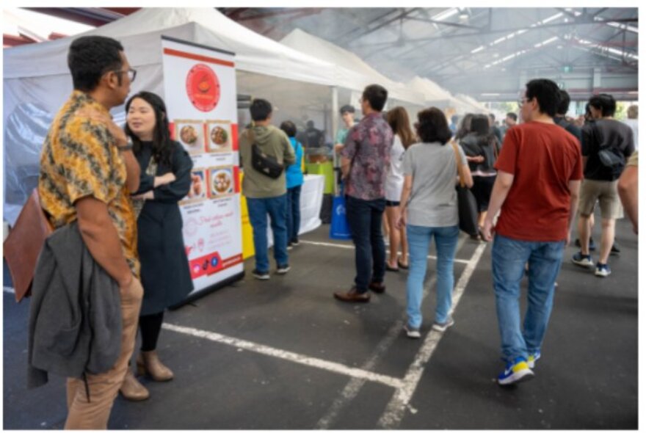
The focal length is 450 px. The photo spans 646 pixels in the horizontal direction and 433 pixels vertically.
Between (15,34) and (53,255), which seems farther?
(15,34)

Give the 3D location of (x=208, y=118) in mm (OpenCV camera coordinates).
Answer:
(-883, -753, 3439)

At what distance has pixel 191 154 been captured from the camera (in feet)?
10.9

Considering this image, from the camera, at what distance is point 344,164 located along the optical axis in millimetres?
3279

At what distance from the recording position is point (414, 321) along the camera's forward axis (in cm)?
284

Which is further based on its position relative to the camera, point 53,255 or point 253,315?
point 253,315

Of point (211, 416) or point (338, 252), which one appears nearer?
point (211, 416)

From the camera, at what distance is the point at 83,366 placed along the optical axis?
1.38 metres

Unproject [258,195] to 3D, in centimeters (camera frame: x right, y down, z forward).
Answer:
(-56, -18, 385)

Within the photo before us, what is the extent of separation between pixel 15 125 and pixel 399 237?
4292 millimetres

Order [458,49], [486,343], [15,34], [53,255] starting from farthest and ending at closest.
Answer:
[458,49] > [15,34] > [486,343] > [53,255]

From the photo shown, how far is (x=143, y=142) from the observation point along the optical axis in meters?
2.27

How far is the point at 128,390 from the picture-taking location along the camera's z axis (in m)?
2.18

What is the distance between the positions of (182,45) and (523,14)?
1392cm

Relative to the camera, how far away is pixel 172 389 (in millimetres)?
2289

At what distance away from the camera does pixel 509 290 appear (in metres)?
2.29

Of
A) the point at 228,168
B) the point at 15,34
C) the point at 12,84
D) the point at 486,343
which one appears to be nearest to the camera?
the point at 486,343

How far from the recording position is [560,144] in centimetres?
209

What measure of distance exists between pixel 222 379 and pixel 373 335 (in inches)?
40.1

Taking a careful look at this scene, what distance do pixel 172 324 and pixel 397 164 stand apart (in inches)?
91.1

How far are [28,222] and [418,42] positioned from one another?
15.8 m

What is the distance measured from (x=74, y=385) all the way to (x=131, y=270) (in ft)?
1.47

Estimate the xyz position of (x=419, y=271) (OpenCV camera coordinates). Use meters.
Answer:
(0.60, 0.34, 2.80)
